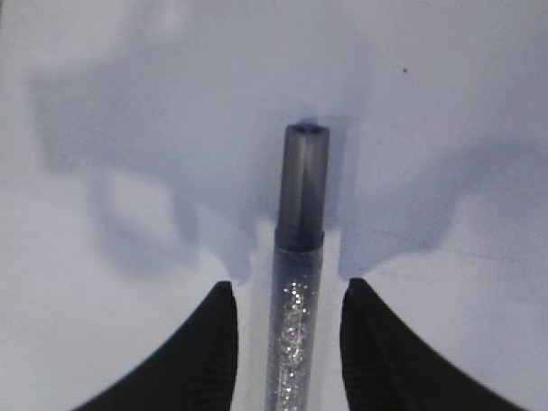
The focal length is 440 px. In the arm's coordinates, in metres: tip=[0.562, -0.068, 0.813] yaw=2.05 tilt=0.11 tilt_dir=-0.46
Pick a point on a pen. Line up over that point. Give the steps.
Pen: pixel (298, 308)
Where the gripper would land: (287, 279)
Offset right in the picture: about 0.004 m
Offset up in the picture: about -0.010 m
Picture right, in the arm's axes = (cos(yaw), sin(yaw)) = (cos(2.05), sin(2.05)) = (-0.461, 0.887)
Picture up, in the arm's axes = (-sin(yaw), cos(yaw)) = (-0.887, -0.461)
Move = offset right * picture right + offset up * picture up = 0.004 * (-0.461, 0.887) + (-0.010) * (-0.887, -0.461) = (0.007, 0.008) m
New position = tip + move = (0.562, -0.068) + (0.007, 0.008) = (0.569, -0.060) m
Length of the move = sqrt(0.007^2 + 0.008^2) = 0.011 m
Lined up before the move (within 0.02 m)? 0.011 < 0.02, so yes
